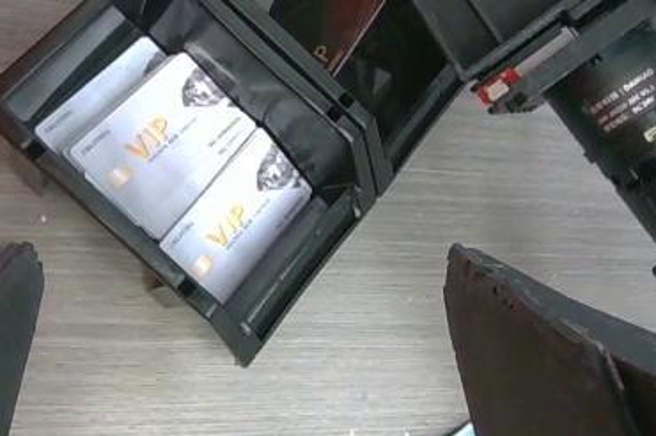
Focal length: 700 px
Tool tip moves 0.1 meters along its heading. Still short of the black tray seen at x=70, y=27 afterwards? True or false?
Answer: True
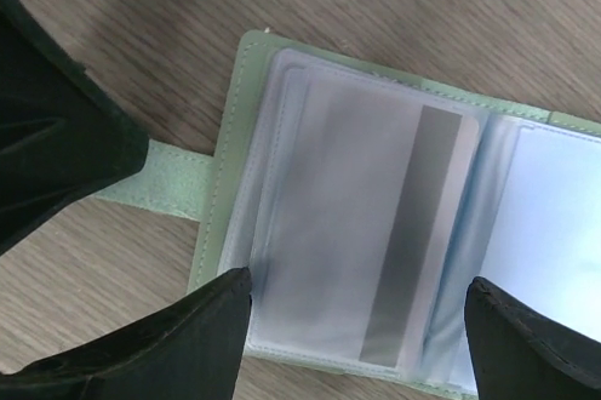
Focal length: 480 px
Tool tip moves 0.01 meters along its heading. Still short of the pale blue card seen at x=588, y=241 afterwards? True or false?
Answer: True
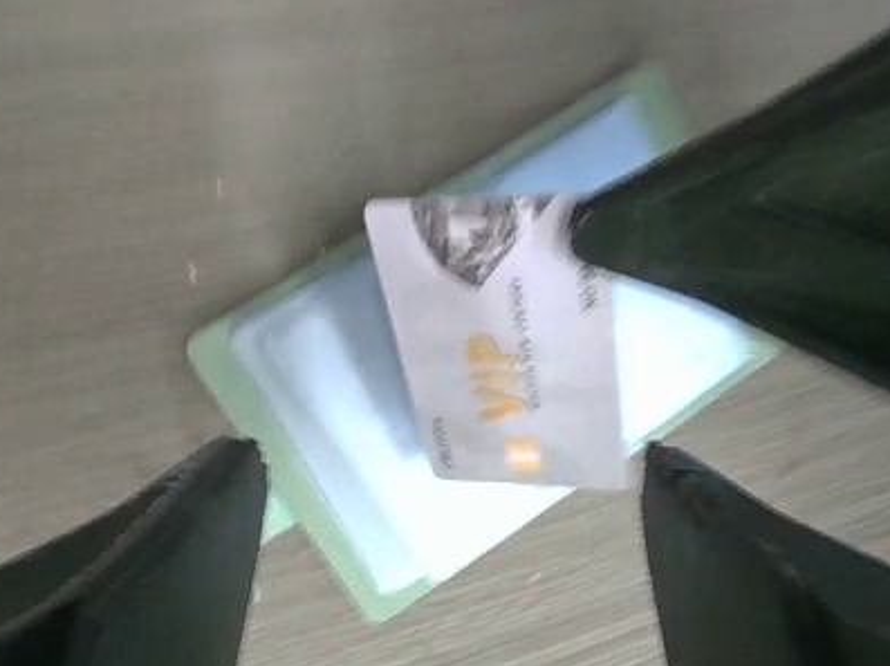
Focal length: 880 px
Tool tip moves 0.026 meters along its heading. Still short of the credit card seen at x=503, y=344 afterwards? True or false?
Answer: True
